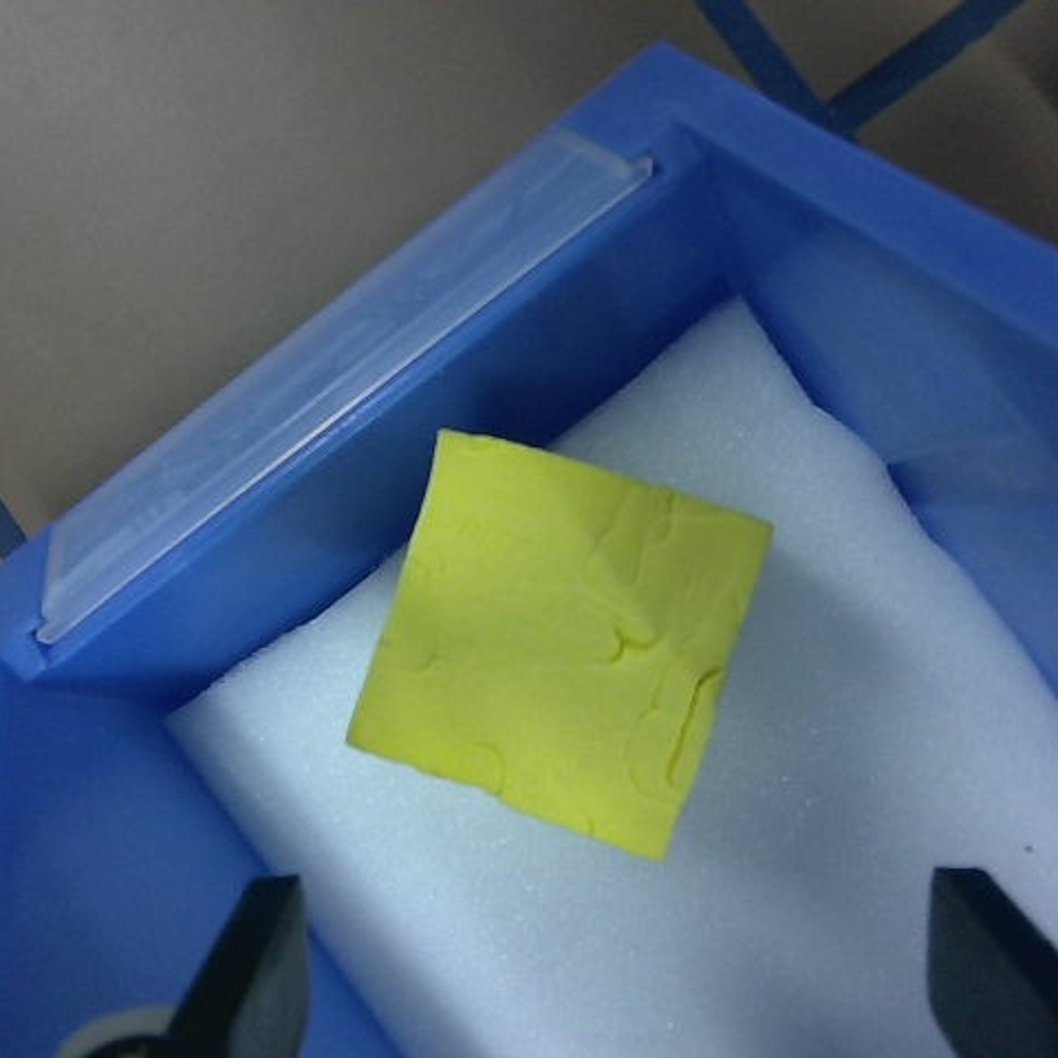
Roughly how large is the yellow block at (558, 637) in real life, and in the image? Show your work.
Actual span ≈ 6.0 cm
Opposite edges: (507, 804), (610, 472)
Span in the image = √((610 - 507)² + (804 - 472)²) = 348 px
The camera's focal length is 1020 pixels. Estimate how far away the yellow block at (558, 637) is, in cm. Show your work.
Distance = focal length × actual span / span in the image = 1020 × 6.0 / 348 = 17.6 cm
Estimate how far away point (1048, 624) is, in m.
0.201
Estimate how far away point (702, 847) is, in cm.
23.3
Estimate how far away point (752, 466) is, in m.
0.229
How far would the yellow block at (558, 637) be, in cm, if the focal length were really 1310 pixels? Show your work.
Distance = focal length × actual span / span in the image = 1310 × 6.0 / 348 = 22.6 cm
